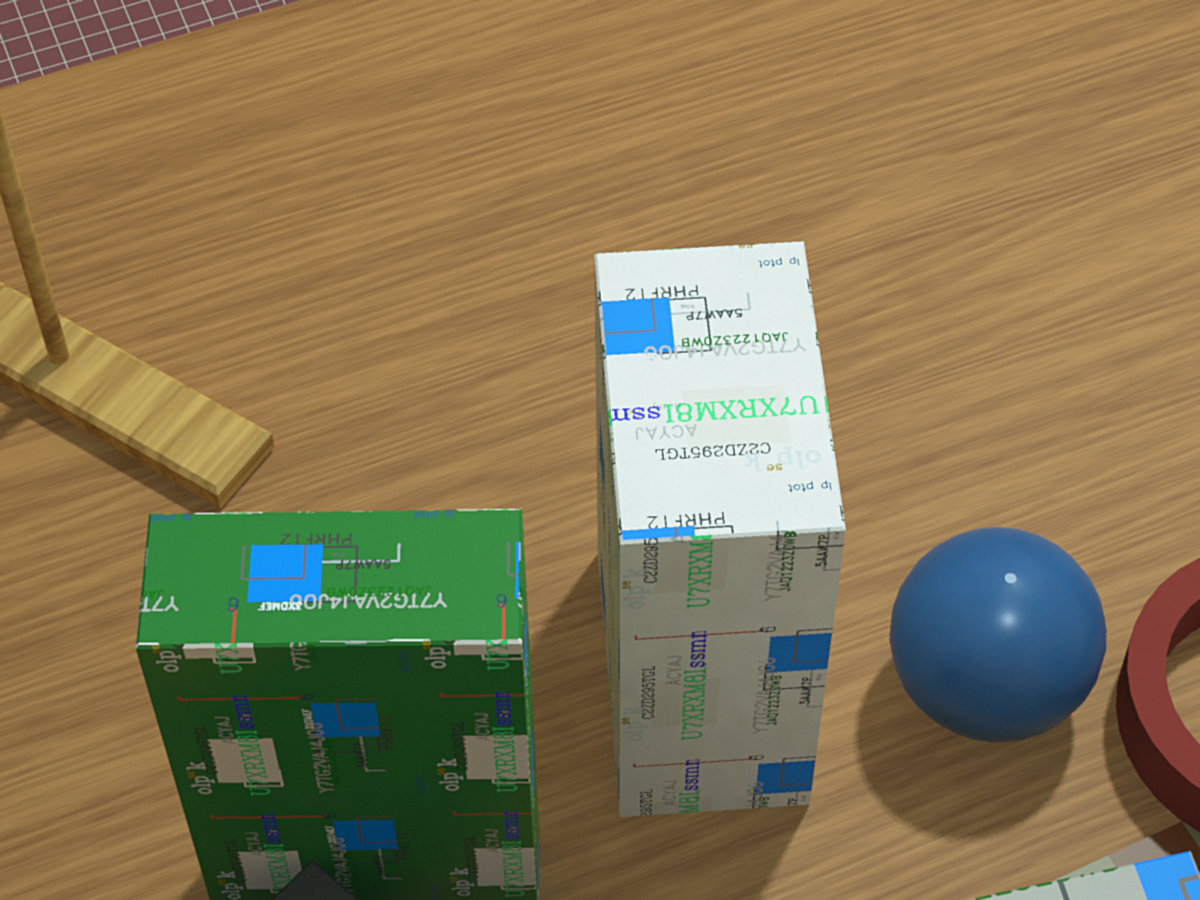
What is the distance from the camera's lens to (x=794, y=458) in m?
0.717

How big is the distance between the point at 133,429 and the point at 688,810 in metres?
0.231

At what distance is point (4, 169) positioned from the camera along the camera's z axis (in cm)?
83.5

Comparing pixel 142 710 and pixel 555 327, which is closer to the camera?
pixel 142 710

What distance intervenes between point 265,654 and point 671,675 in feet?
0.474

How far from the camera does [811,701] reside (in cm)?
78.1

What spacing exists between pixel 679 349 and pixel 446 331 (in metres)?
0.218

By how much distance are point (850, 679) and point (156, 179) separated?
32.1 cm

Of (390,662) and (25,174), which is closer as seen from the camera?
(390,662)

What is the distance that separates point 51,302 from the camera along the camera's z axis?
894 millimetres

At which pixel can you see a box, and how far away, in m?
[714,525], 0.705 m

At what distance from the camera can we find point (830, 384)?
92.8 centimetres

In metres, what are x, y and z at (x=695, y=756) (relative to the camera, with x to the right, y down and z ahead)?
(0.029, 0.092, 0.804)

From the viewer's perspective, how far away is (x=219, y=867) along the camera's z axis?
76.1 centimetres

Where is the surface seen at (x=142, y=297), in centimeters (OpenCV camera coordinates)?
(-16.2, -5.4, 95.1)

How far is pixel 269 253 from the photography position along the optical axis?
96.2 cm

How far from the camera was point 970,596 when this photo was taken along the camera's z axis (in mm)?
805

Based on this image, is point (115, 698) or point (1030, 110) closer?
point (115, 698)
